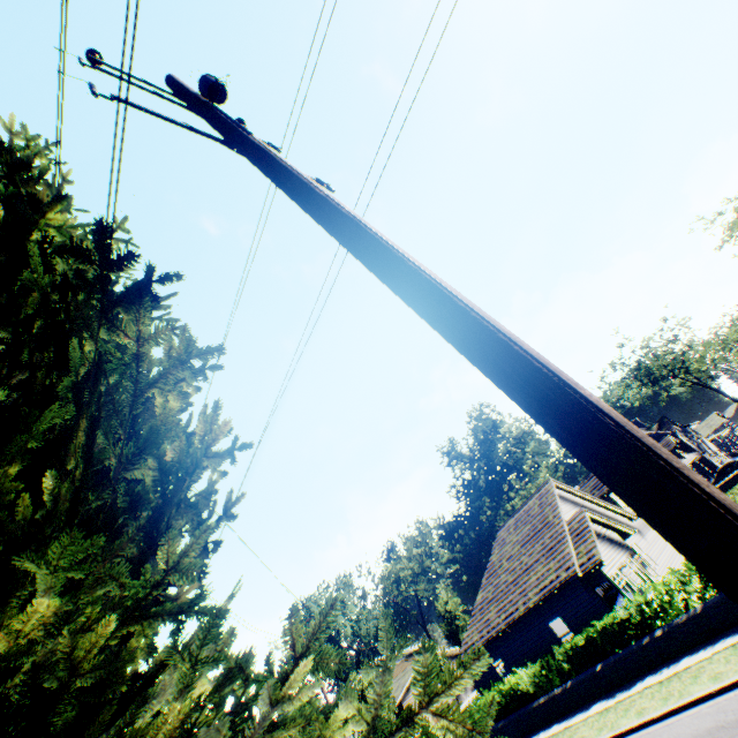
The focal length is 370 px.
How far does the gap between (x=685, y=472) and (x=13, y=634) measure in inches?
102

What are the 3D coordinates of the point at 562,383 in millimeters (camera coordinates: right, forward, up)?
(695, 1328, -52)

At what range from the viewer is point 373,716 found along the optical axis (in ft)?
4.35

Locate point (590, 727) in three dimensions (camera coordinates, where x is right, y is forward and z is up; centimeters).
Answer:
(758, 1259, -1222)

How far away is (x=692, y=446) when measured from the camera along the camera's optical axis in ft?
154

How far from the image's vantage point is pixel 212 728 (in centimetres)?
149

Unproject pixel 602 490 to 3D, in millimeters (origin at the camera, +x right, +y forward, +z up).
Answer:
(17106, 27031, -8912)

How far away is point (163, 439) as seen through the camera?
2379 mm

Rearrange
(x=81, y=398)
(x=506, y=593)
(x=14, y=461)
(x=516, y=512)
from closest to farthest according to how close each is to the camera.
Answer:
(x=81, y=398)
(x=14, y=461)
(x=506, y=593)
(x=516, y=512)

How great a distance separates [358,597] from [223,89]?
84.7 meters

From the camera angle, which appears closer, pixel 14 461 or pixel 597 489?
pixel 14 461

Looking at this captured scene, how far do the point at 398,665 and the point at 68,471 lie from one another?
224ft

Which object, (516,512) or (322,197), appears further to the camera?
(516,512)

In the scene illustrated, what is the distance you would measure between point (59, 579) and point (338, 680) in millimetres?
95749

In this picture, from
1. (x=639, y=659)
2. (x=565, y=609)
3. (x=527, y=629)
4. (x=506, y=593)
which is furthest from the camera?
(x=506, y=593)

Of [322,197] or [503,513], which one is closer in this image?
[322,197]

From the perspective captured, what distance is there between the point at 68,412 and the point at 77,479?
395mm

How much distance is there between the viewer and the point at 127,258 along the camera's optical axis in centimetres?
279

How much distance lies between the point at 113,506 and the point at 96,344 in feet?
3.85

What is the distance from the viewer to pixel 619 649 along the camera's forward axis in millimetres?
14430

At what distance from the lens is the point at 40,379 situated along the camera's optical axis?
2.20m

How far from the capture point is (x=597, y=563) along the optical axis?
17250 millimetres

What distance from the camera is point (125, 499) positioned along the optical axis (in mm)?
2264
